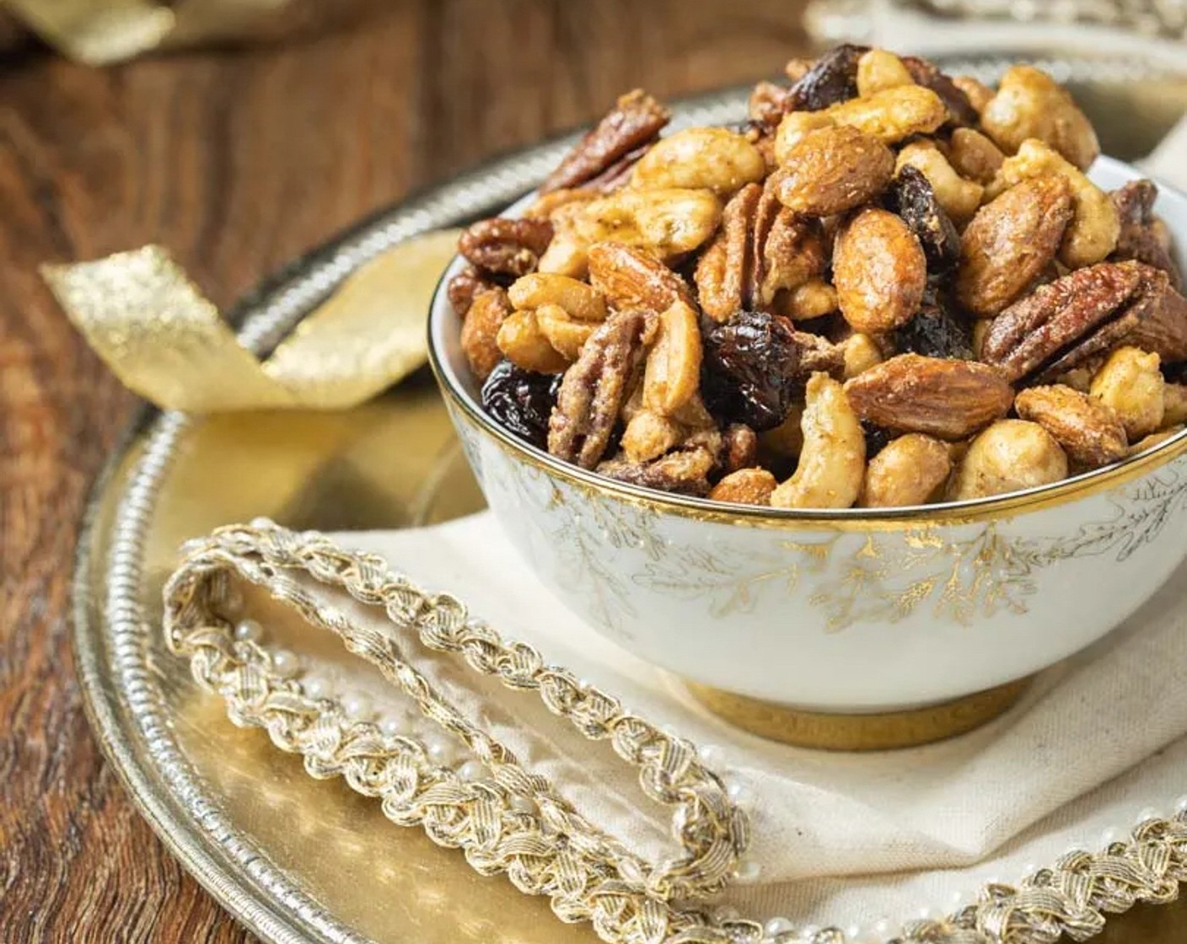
Q1. Can you tell how far the bowl foot seen at (861, 723) is from the camera?
A1. About 406 millimetres

Q2. depth of the raisin seen at (753, 369)
A2. About 369 millimetres

Q3. From where the camera is, is the candied nut seen at (1087, 319) the more distant one compared to point (4, 578)? Answer yes or no.
A3. No

Q4. What depth would a depth sensor at the camera report for the cashew seen at (826, 453)?
A4. About 359 millimetres

Q5. 500 millimetres — is point (1034, 227) closer than that to the camera? Answer yes or no.
A5. Yes

Q6. the camera and point (1163, 476) more than 200 millimetres apart? Answer yes or no.
A6. Yes

Q7. How far off is point (334, 355) from whoever took this picture?
A7. About 497 millimetres

